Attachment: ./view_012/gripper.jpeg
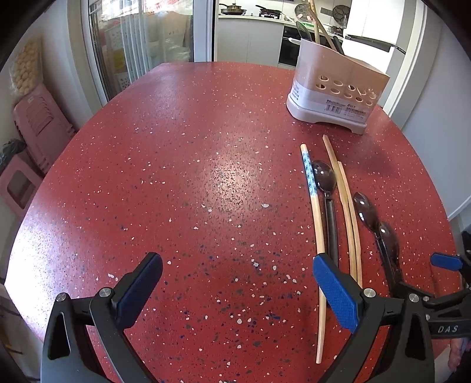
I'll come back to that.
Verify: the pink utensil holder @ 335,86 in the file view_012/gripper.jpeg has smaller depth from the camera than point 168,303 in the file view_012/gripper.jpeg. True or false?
false
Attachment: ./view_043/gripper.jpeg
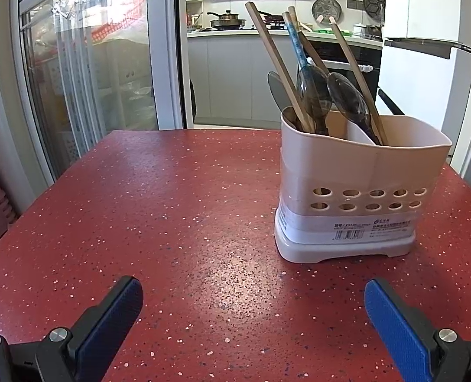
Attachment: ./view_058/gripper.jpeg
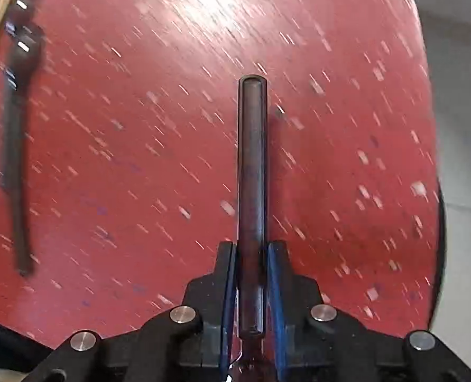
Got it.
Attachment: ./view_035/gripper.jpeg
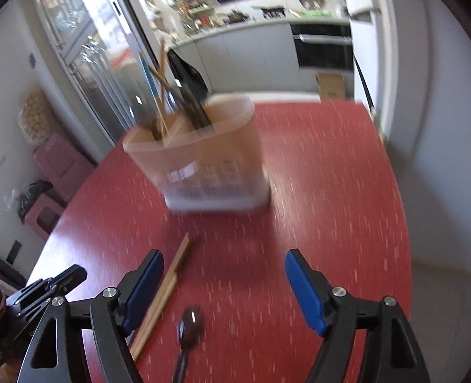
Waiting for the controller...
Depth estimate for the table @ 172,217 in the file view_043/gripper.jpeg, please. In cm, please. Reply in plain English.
The depth of the table @ 172,217 in the file view_043/gripper.jpeg is 31.7 cm.
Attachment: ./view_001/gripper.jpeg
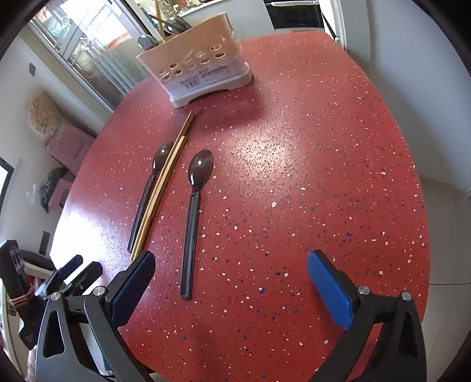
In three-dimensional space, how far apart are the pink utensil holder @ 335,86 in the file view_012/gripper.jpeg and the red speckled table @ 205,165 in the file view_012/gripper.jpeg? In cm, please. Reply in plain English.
The distance of the pink utensil holder @ 335,86 in the file view_012/gripper.jpeg from the red speckled table @ 205,165 in the file view_012/gripper.jpeg is about 22.0 cm.
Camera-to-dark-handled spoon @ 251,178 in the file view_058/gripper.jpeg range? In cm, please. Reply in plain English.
In camera coordinates, the dark-handled spoon @ 251,178 in the file view_058/gripper.jpeg has a depth of 11.9 cm.
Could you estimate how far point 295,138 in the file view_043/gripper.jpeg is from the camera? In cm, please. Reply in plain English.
Point 295,138 in the file view_043/gripper.jpeg has a depth from the camera of 18.5 cm.
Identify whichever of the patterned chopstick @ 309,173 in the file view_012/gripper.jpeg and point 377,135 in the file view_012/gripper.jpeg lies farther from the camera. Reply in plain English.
Between the patterned chopstick @ 309,173 in the file view_012/gripper.jpeg and point 377,135 in the file view_012/gripper.jpeg, the one lying at greater depth is point 377,135 in the file view_012/gripper.jpeg.
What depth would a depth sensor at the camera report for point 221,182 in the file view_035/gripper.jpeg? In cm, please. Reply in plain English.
Point 221,182 in the file view_035/gripper.jpeg is at a depth of 22.5 cm.
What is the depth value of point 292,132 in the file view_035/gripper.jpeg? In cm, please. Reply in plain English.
The distance between the lens and point 292,132 in the file view_035/gripper.jpeg is 36.1 cm.
